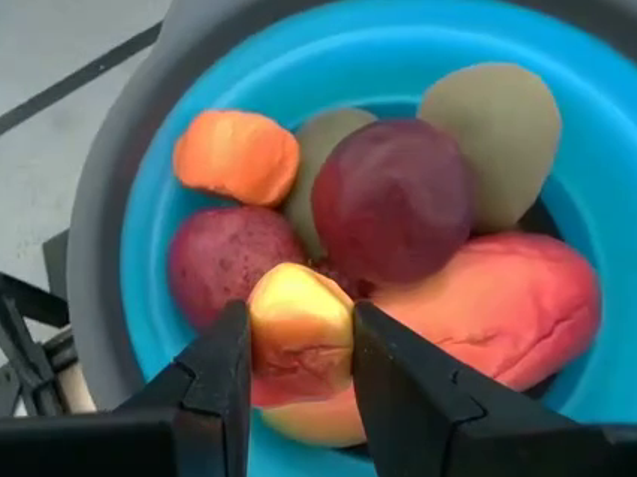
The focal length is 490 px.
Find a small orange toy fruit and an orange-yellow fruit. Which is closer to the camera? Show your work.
Small orange toy fruit: pixel (235, 150), depth ≈ 15.3 cm
Orange-yellow fruit: pixel (299, 304), depth ≈ 9.9 cm
Comparison: 9.9 < 15.3
Closer: orange-yellow fruit
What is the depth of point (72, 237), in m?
0.146
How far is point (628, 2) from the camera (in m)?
0.144
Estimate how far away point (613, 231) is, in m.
0.162
